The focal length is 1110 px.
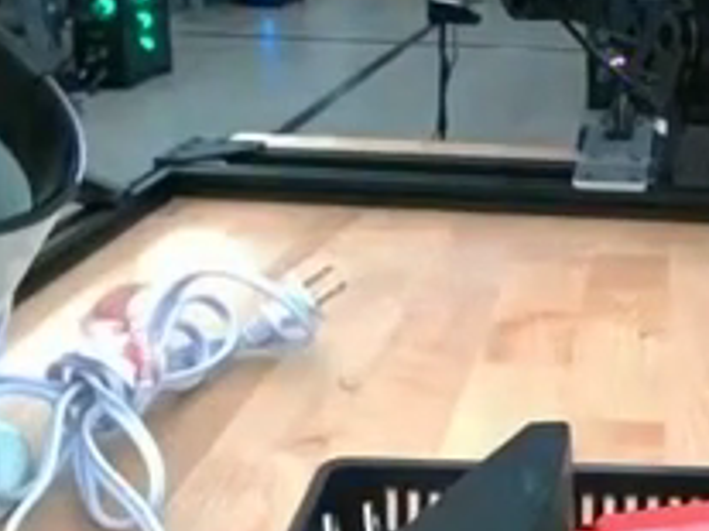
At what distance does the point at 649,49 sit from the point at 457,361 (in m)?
0.292

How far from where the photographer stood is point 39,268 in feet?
2.255

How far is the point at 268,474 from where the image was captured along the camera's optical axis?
47.1cm

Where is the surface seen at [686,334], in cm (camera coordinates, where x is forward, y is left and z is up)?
(56.6, -17.5, -3.6)

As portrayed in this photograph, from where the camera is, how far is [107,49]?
17.028ft

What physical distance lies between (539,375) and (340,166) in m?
0.371

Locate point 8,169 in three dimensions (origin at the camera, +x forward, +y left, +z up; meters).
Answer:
(0.435, 0.119, 0.034)

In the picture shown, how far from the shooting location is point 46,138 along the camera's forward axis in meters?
0.432

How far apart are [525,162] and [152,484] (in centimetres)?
47.7

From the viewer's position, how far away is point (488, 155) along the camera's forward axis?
0.869 m

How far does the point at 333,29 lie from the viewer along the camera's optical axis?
5.340 metres

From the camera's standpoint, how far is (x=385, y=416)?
51.1 centimetres

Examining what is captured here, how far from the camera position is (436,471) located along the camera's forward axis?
1.173ft

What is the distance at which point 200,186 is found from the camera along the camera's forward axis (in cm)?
84.0

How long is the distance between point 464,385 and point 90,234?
300 millimetres

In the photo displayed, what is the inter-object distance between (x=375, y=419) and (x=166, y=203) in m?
0.367

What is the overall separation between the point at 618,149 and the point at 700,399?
36.8 cm

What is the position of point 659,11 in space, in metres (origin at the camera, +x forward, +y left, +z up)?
(0.703, -0.198, 0.166)
